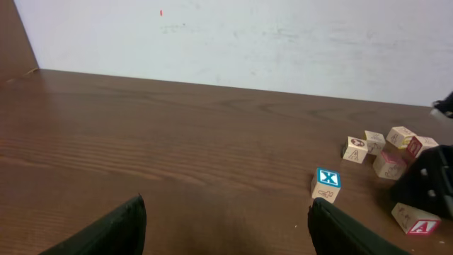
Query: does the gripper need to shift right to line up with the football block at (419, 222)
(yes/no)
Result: yes
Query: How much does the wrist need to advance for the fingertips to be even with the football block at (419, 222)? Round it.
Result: The football block at (419, 222) is 12 cm ahead.
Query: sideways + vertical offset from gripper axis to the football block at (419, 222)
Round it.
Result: Go 22 cm to the right and 14 cm down.
